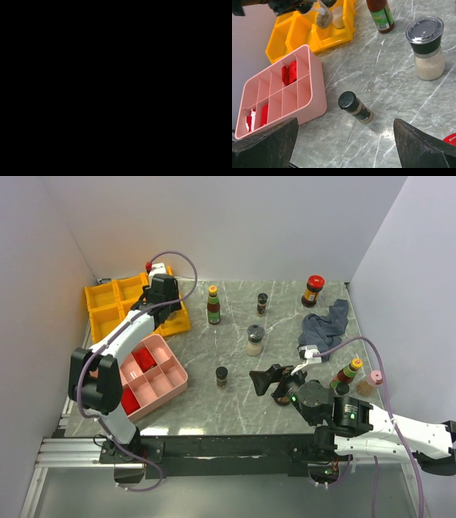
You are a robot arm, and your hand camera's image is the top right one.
fingertips to the small black-capped spice jar at (356, 108) along approach axis (m): 0.131
end effector lateral offset to the green-labelled sauce bottle at (381, 16) (m; positive means right): 0.088
fingertip-to-pale grinder at (425, 48) lateral offset (m; positive means right): 0.137
the small black-capped spice jar at (356, 108) left or right of hand: right
camera range to the green-labelled sauce bottle at (381, 16) (m): 0.459
